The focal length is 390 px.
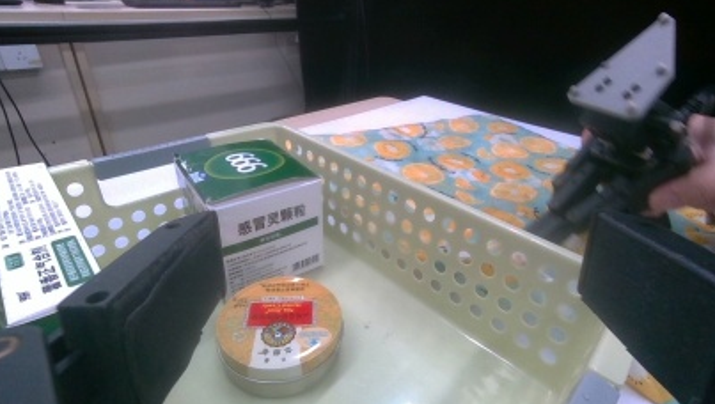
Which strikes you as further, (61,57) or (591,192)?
(61,57)

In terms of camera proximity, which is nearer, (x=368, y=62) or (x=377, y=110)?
(x=377, y=110)

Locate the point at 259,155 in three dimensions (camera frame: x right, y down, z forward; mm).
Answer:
(-70, -34, 277)

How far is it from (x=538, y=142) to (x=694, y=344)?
21.15 inches

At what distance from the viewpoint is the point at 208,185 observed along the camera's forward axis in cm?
23.9

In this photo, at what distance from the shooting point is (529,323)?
8.18 inches

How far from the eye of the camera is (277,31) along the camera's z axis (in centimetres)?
130.7

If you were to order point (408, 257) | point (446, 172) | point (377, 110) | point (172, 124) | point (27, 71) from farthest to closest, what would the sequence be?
point (172, 124) > point (27, 71) > point (377, 110) > point (446, 172) > point (408, 257)

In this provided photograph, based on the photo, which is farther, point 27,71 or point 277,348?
point 27,71

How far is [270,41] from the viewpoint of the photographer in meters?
1.70

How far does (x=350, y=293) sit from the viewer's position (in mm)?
270

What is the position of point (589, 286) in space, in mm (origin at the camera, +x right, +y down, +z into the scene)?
(54, 20, 88)

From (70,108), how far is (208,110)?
48.0 cm

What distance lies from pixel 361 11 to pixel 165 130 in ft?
2.89

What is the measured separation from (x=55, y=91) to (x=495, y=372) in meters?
1.53

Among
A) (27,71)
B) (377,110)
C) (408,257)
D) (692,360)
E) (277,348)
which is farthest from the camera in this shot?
(27,71)

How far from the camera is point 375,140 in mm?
513

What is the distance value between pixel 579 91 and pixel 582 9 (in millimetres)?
634

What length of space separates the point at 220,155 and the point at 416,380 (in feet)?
0.65

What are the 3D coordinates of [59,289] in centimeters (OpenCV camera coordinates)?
(-10.4, 3.1, 13.4)

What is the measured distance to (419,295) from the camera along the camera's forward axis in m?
0.26

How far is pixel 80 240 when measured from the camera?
15.9cm

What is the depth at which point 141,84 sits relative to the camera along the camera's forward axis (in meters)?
1.40
